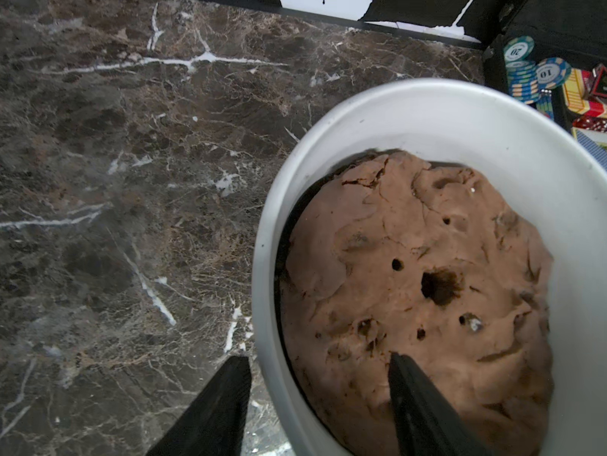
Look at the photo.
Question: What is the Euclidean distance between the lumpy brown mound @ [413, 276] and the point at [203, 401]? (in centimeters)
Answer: 11.5

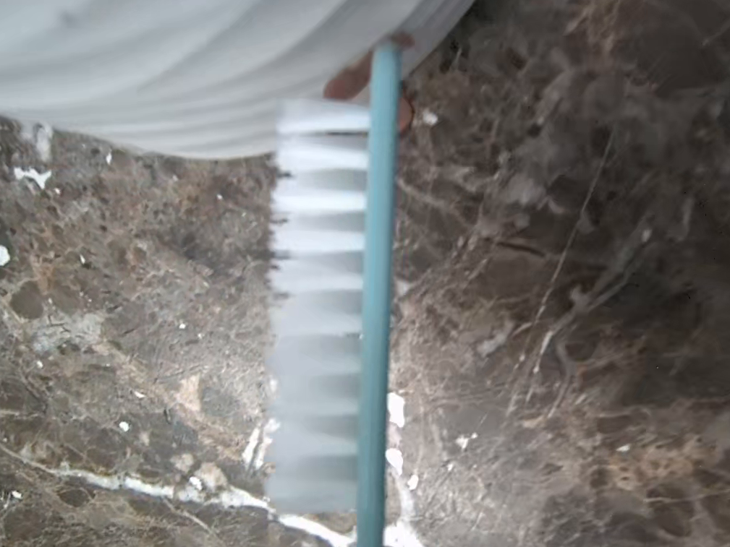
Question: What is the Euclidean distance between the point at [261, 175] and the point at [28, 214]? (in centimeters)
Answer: 10.7

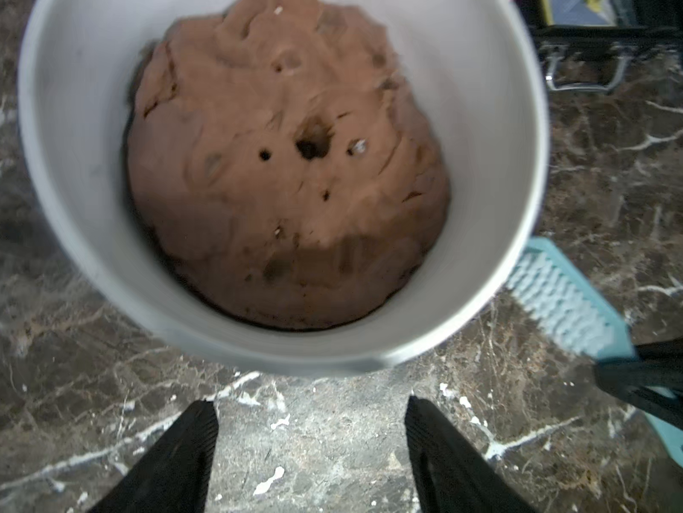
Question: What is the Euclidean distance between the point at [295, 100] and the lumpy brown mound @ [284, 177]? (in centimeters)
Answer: 3.7

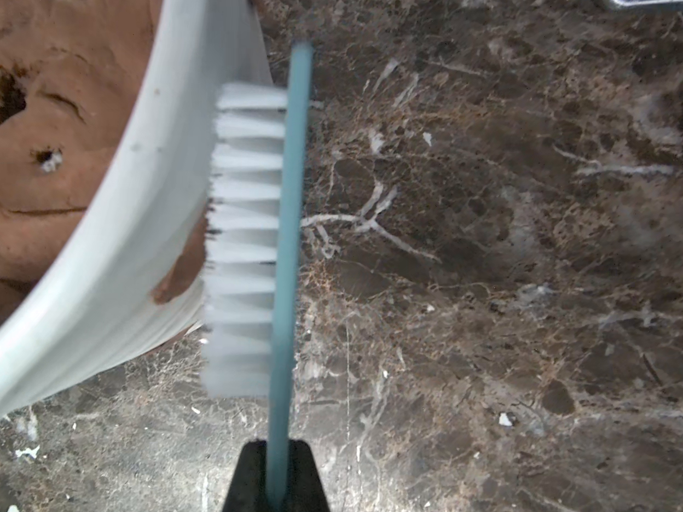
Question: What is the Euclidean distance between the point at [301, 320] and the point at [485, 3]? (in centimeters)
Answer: 21.8

